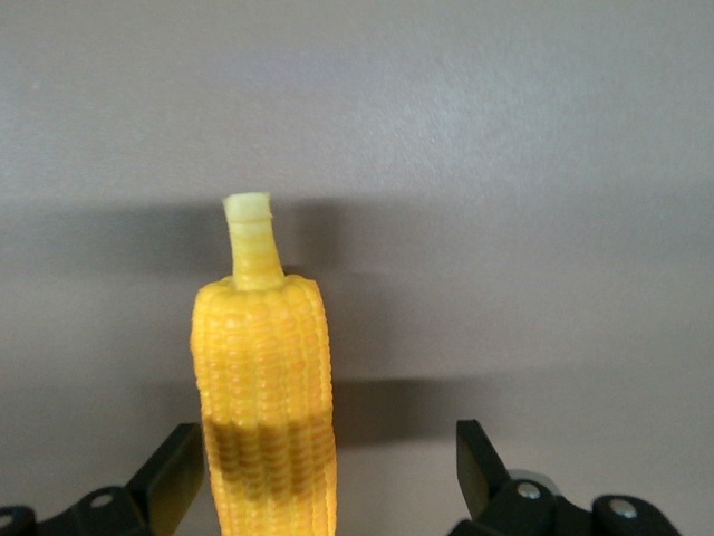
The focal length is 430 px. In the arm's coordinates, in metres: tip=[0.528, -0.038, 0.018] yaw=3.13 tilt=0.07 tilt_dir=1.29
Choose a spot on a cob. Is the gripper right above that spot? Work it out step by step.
Cob: at (266, 402)
Where the gripper would land: (331, 427)
Gap right in the picture ≈ -0.020 m
Gap up in the picture ≈ 0.020 m
Picture right, in the arm's axes = (cos(yaw), sin(yaw)) = (cos(3.13), sin(3.13)) = (-1.000, 0.012)
Picture up, in the arm's axes = (-sin(yaw), cos(yaw)) = (-0.012, -1.000)
Move = gap right × picture right + gap up × picture up = -0.020 × (-1.000, 0.012) + 0.020 × (-0.012, -1.000) = (0.020, -0.020) m
Goal = tip + move = (0.528, -0.038) + (0.020, -0.020) = (0.548, -0.058) m
Distance to move = √(0.020² + (-0.020)²) = 0.028 m
Lined up (within 0.02 m)? 0.028 ≥ 0.02, so no
